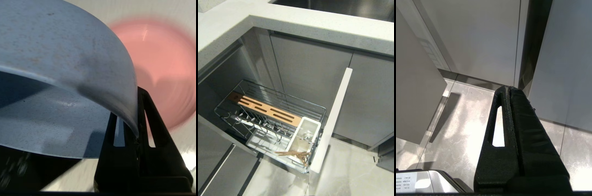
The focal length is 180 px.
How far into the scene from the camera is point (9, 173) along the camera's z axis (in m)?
0.26

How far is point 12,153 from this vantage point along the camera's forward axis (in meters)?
0.27

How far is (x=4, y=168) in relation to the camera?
262mm

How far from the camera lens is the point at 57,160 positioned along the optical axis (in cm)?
25.3

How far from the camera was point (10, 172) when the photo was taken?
25.8 cm

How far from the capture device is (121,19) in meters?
0.32

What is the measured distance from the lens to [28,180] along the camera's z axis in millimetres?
248
